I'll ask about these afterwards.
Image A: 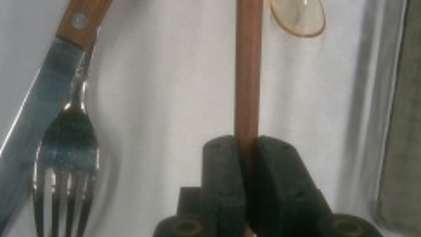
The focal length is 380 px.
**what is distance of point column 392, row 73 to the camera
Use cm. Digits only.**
20.0

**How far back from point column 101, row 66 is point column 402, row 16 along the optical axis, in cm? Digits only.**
3.2

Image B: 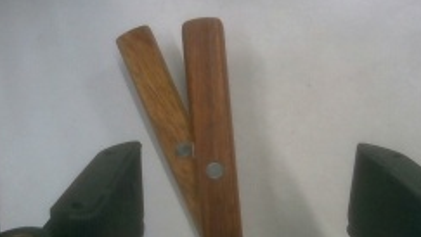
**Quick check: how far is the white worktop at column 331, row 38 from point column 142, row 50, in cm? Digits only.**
8.3

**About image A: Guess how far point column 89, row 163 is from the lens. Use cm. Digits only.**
15.3

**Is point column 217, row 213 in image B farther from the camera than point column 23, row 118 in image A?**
no

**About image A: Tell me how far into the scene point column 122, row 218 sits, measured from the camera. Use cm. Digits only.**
17.1

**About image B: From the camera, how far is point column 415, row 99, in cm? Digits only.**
15.0

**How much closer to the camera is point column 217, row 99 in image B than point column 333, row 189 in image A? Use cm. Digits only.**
5.5

